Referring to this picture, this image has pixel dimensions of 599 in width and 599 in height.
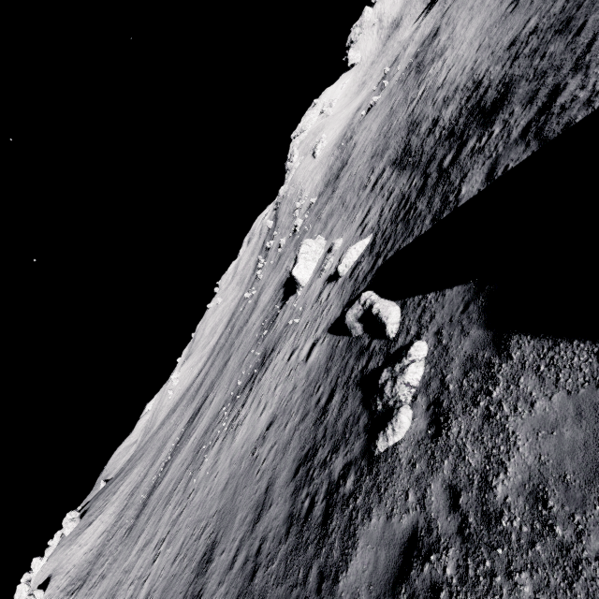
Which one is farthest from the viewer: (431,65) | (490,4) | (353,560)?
(431,65)

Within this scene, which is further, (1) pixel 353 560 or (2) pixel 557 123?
(2) pixel 557 123

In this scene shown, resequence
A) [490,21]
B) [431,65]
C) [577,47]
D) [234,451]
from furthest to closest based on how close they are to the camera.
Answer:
[431,65]
[490,21]
[234,451]
[577,47]

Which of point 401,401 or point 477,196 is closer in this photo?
point 401,401

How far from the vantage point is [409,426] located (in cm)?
688

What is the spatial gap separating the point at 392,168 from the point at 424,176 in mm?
9145

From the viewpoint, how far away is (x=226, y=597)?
33.8ft

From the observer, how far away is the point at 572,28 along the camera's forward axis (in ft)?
34.1

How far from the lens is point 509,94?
1209 centimetres

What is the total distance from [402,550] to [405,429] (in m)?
2.23

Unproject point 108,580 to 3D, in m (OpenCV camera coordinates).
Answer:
(-18.39, 27.03, 28.78)

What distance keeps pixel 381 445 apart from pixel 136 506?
158ft

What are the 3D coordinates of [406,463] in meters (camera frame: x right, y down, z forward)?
(2.29, 3.50, 6.39)

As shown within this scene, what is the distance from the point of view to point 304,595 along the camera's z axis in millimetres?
7035

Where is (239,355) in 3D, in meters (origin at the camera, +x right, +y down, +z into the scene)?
(-8.04, 7.42, 39.91)

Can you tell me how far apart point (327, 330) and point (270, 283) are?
41.0 m

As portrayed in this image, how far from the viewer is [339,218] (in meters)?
33.3

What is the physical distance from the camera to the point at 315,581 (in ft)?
22.8

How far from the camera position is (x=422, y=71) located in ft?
115

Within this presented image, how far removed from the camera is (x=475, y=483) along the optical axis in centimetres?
488

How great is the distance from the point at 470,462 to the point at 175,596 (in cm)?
1702

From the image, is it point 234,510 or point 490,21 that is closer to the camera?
point 234,510

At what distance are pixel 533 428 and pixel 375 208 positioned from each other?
19.2 meters
